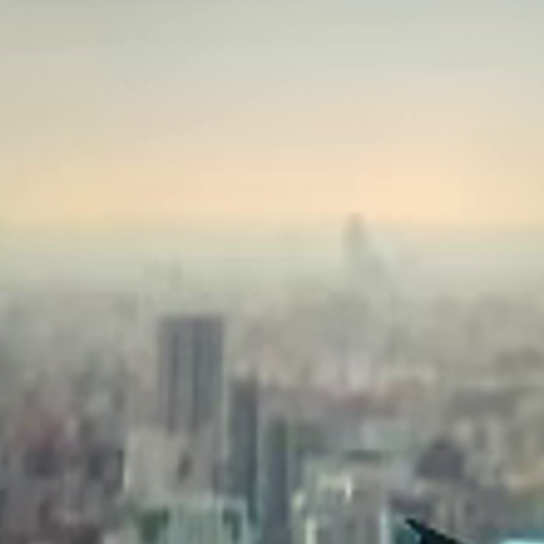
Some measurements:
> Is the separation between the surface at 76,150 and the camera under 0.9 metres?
Yep
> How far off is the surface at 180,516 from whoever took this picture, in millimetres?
490 millimetres
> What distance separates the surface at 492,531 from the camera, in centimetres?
48.2 centimetres
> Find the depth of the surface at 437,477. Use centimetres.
49.7 centimetres
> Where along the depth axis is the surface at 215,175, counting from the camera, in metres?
0.582 metres
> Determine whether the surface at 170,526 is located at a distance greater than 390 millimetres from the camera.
Yep
